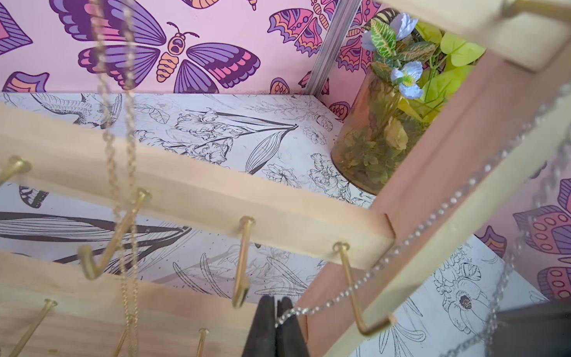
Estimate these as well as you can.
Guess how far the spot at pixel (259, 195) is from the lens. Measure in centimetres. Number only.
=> 9.7
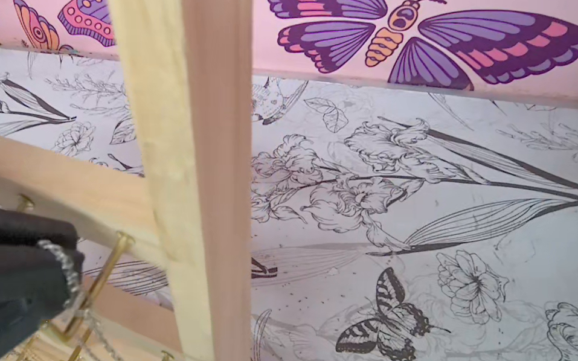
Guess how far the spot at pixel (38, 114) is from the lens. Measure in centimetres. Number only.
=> 51.9
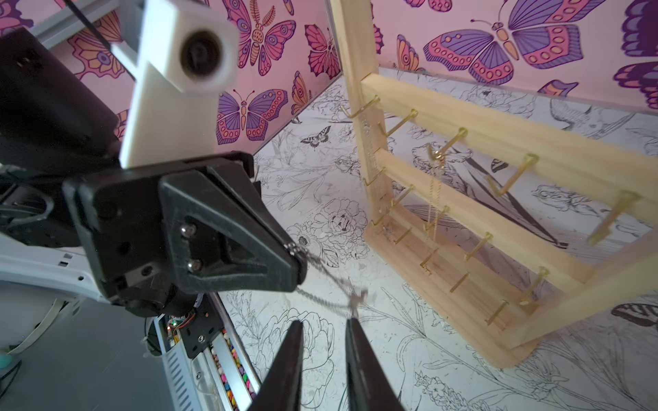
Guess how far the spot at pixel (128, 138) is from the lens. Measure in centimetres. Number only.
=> 11.7
